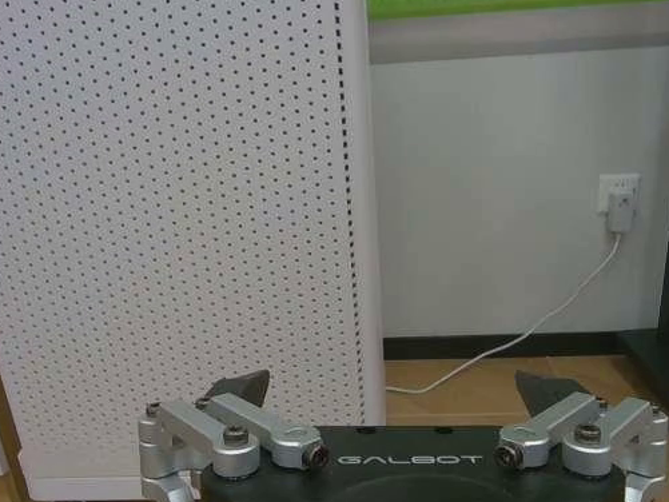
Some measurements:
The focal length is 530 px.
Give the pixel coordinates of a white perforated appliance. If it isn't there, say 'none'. (x=151, y=198)
